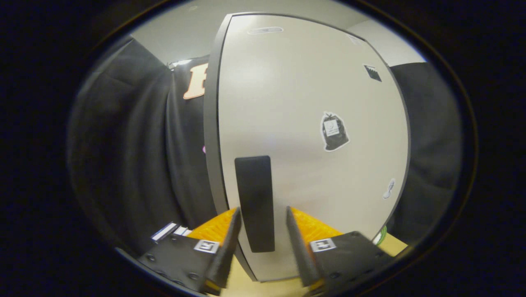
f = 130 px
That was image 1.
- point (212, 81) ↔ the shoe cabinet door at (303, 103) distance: 10.0 centimeters.
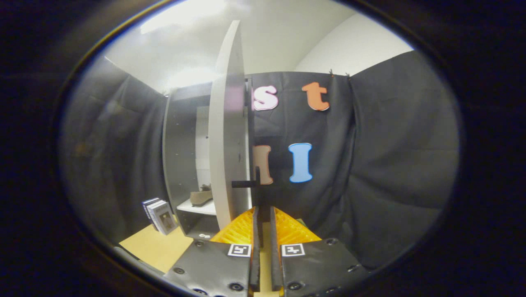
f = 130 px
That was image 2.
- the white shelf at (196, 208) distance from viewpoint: 50.1 centimeters.
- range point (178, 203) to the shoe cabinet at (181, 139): 35.3 centimeters.
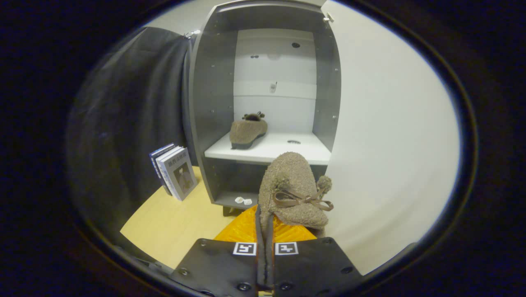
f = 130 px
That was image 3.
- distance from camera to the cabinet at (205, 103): 30.8 centimeters.
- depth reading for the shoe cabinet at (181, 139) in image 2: 57.0 centimeters.
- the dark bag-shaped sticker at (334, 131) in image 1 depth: 13.4 centimeters.
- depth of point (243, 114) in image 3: 55.0 centimeters.
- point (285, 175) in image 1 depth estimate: 13.1 centimeters.
